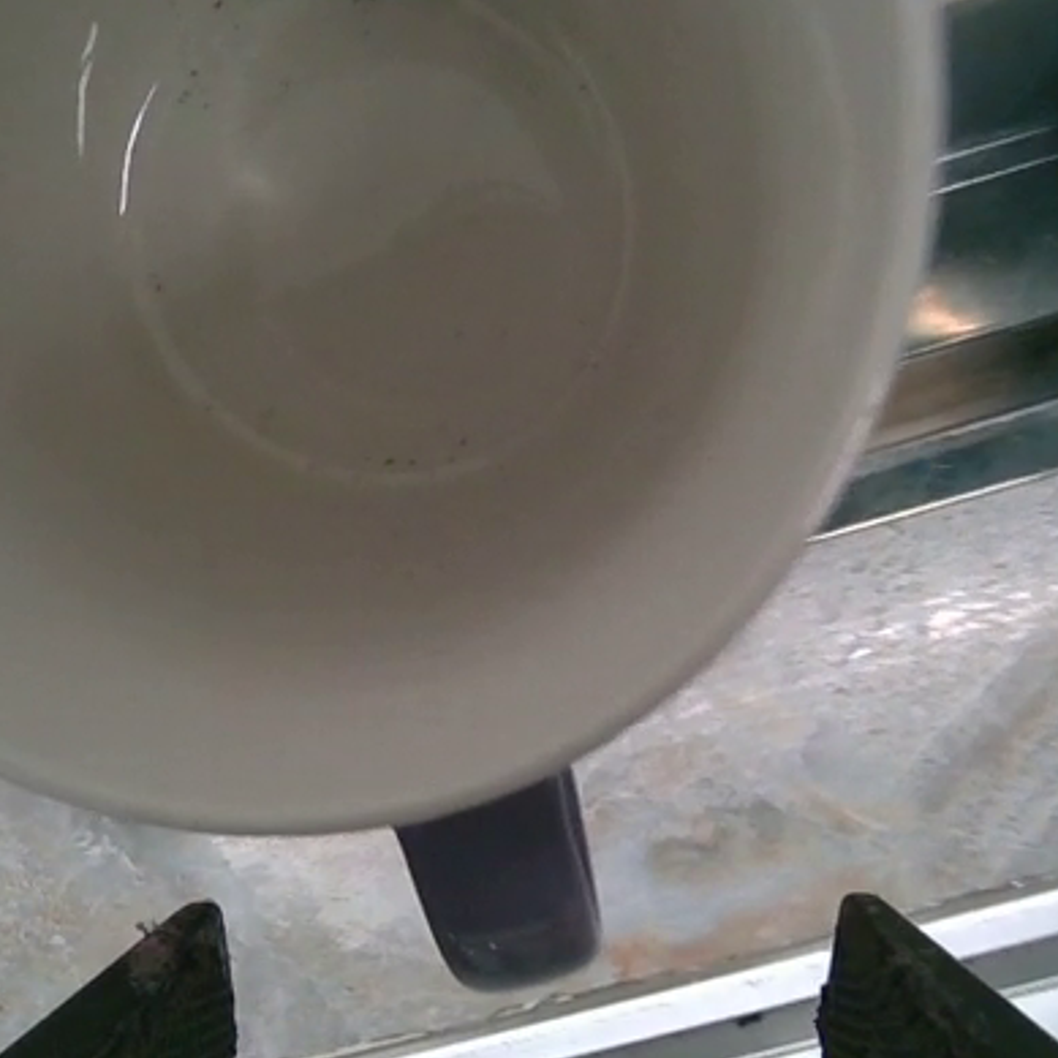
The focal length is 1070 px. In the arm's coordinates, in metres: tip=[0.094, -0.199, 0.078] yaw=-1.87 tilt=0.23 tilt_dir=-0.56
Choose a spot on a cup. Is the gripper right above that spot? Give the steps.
Cup: at (273, 341)
Spot straight below the gripper: (497, 688)
Gap right in the image ~ -0.030 m
Gap up in the image ~ 0.053 m
Image right, in the arm's axes = (cos(yaw), sin(yaw)) = (cos(-1.87), sin(-1.87)) = (-0.295, -0.956)
Image up, in the arm's axes = (-sin(yaw), cos(yaw)) = (0.956, -0.295)
Move = gap right * image right + gap up * image up = -0.030 * (-0.295, -0.956) + 0.053 * (0.956, -0.295) = (0.060, 0.013) m
Target = tip + move = (0.094, -0.199) + (0.060, 0.013) = (0.154, -0.186) m
Distance to move = sqrt(0.060**2 + 0.013**2) = 0.061 m
Lined up (within 0.02 m)? 0.061 >= 0.02, so no
